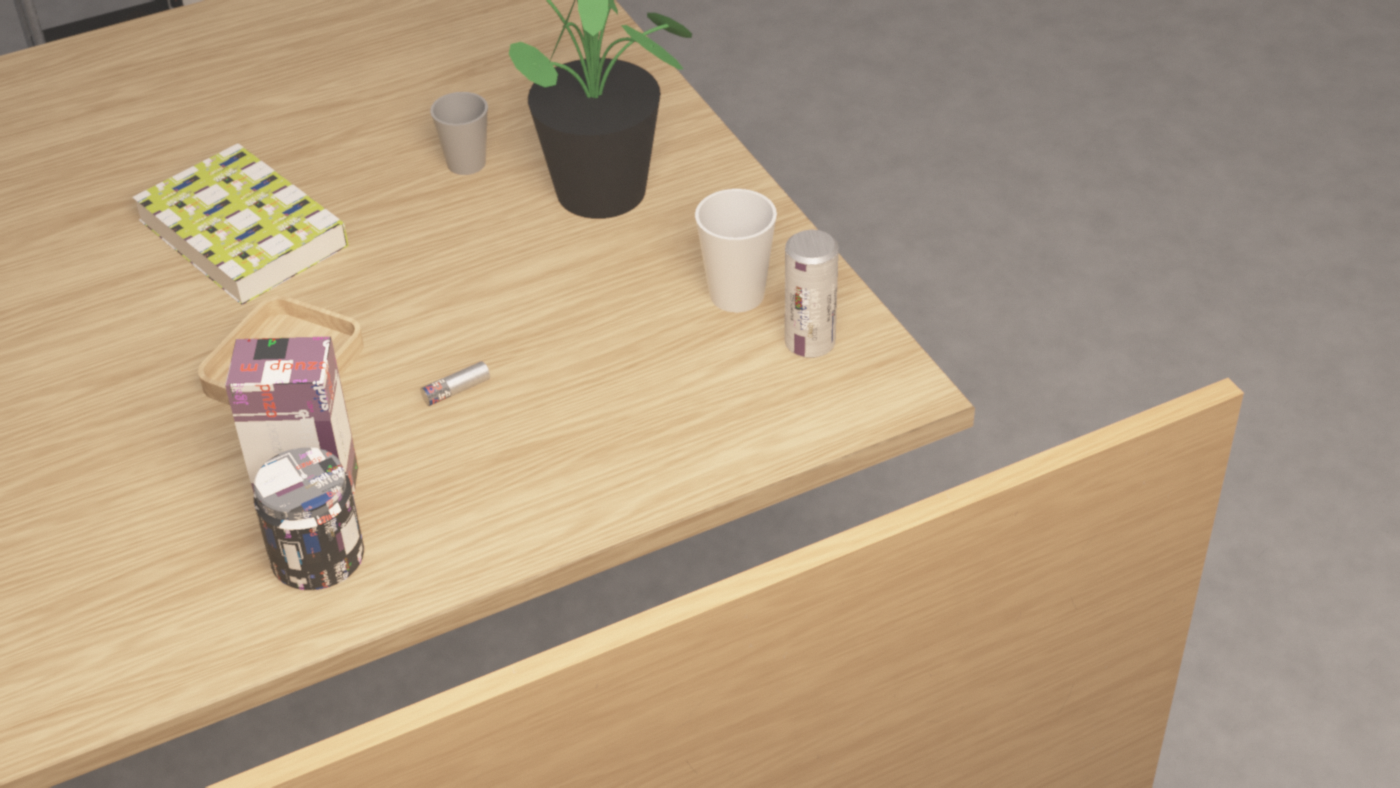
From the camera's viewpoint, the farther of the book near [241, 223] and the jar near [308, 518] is the book.
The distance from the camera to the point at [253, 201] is 2.19 m.
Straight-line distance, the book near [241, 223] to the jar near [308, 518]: 0.53 m.
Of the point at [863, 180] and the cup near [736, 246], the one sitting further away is the point at [863, 180].
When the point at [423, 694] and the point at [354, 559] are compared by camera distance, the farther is the point at [423, 694].
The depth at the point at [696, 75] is 3.61 m.
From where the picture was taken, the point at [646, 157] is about 2.17 m away.
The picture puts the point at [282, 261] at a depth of 2.12 m.
